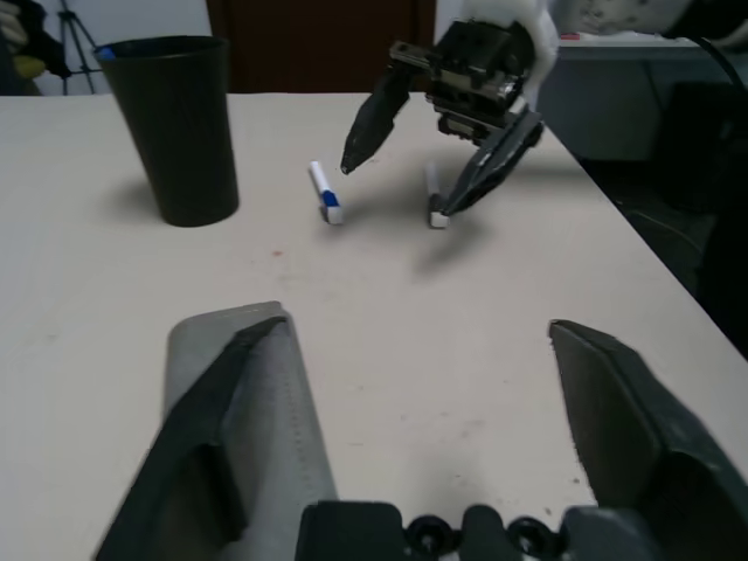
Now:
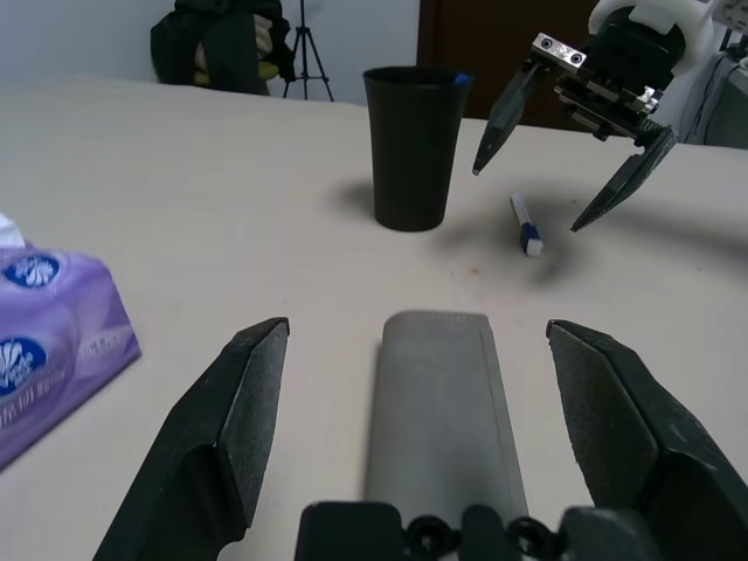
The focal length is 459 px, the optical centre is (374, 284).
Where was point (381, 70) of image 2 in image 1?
[121, 44]
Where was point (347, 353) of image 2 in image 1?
[132, 383]
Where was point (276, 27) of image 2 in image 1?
[26, 13]
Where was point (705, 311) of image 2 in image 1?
[497, 246]
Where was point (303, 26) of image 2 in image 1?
[66, 10]
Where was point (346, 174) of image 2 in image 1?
[120, 173]
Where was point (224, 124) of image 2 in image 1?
out of view
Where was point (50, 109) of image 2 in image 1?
out of view
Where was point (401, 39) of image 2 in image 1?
[189, 20]
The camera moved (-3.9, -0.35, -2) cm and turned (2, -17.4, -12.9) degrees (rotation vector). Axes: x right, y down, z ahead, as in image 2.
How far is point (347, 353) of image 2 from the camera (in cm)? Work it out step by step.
Match in image 1: (132, 383)
Lens distortion: small
Corrected for the turn = (132, 383) rotated by (-2, 17.4, 12.9) degrees = (272, 352)
Parallax in x = 272 - 347 = -75 px
Pixels from centre = 272 - 374 = -102 px
Depth = (focal length * move right - pixels from centre * move ahead) / parallax = (459 * (-3.9) - (-102) * (-2)) / (-75) = (-1790.1 - 204) / (-75) = -1994.1 / (-75) = 26.6 cm
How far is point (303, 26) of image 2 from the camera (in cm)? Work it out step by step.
Match in image 1: (66, 10)
Lens distortion: small
Corrected for the turn = (66, 10) rotated by (-2, 17.4, 12.9) degrees = (296, 23)
Parallax in x = 296 - 303 = -7 px, too small to triangulate
Estimated depth ~ 214.3 cm
